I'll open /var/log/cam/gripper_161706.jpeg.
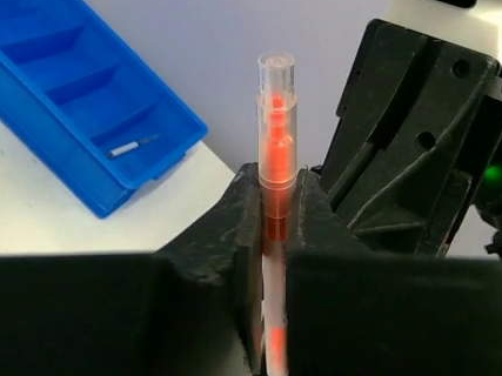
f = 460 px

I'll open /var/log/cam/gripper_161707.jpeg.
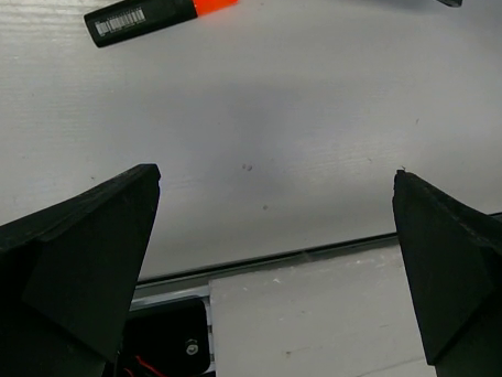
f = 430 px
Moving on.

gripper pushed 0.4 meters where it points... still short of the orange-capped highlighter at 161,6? no
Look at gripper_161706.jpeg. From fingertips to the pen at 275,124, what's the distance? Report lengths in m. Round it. 0.04 meters from the fingertips.
